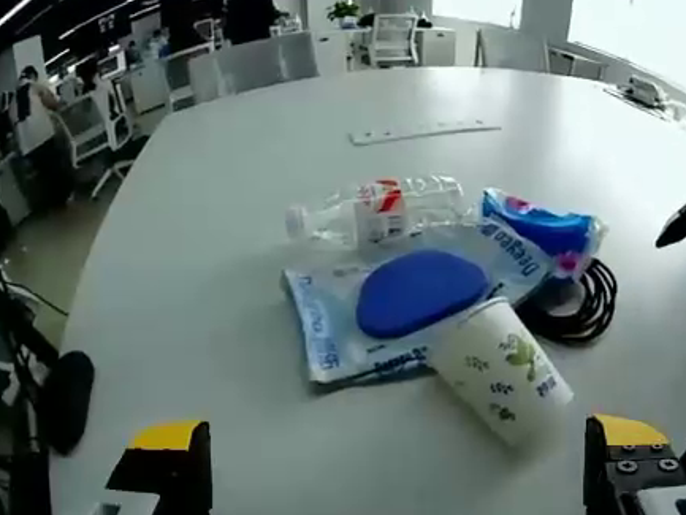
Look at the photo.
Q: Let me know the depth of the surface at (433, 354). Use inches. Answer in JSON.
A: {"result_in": 7.7}
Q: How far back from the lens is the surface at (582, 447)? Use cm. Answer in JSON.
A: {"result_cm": 16.0}
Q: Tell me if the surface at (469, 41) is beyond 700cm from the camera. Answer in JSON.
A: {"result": false}
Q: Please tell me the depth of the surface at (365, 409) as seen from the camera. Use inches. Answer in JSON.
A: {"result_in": 8.4}
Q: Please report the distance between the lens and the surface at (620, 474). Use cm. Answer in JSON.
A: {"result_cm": 4.8}
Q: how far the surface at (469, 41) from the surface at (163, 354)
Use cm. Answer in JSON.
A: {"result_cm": 415.2}
